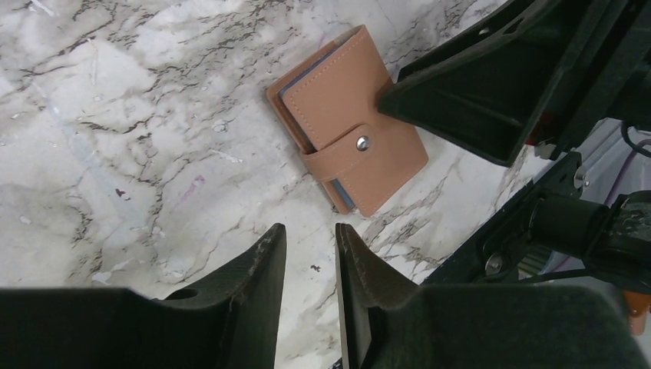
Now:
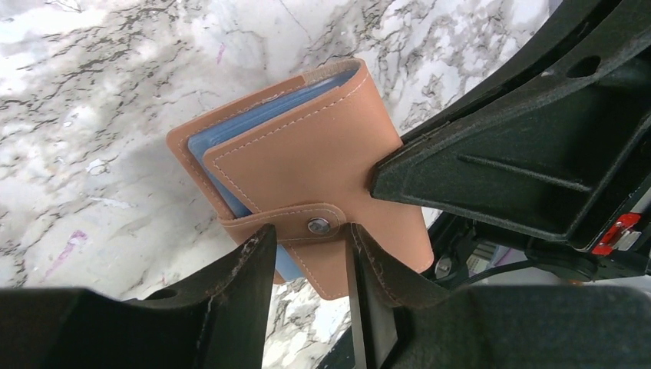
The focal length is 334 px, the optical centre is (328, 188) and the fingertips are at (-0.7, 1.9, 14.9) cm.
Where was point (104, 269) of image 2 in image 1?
[213, 210]
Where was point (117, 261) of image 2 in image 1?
[222, 206]
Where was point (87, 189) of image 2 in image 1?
[210, 143]
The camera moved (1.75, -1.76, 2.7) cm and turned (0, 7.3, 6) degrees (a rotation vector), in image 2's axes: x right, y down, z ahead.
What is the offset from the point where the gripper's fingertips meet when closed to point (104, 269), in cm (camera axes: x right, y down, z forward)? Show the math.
Match in image 1: (213, 210)
Lens distortion: small
Without the rotation = (213, 210) rotated by (0, -7.3, -6) degrees = (166, 226)
Shift in x = 166 - 104 = 62 px
Pixels from centre = 166 - 328 = -162 px
Depth = (focal length · move right - pixels from centre · move ahead) / shift = (334 · 1.75 - (-162) · 2.7) / 62 = (584.5 - (-437.4)) / 62 = 1021.9 / 62 = 16.5 cm
Right of the camera = (x - centre x) · depth / focal length = (104 - 328) · 16.5 / 334 = -11.1 cm
Down from the camera = (y - centre y) · depth / focal length = (269 - 188) · 16.5 / 334 = 4.0 cm
From the fingertips = (right, down, depth) - fingertips = (-11.1, 4.0, 16.5) - (-0.7, 1.9, 14.9) = (-10.4, 2.1, 1.6) cm
Is that point where the fingertips would close? no
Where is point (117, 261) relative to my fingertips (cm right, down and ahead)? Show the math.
Match in image 1: (222, 206)
Lens distortion: small
Without the rotation = (222, 206) rotated by (0, -7.3, -6) degrees = (176, 221)
Shift in x = 176 - 117 = 59 px
Pixels from centre = 176 - 328 = -152 px
Depth = (focal length · move right - pixels from centre · move ahead) / shift = (334 · 1.75 - (-152) · 2.7) / 59 = (584.5 - (-410.4)) / 59 = 994.9 / 59 = 16.9 cm
Right of the camera ≈ -10.9 cm
Down from the camera ≈ 3.7 cm
From the fingertips = (right, down, depth) - fingertips = (-10.9, 3.7, 16.9) - (-0.7, 1.9, 14.9) = (-10.2, 1.8, 2.0) cm
Is that point where the fingertips would close? no
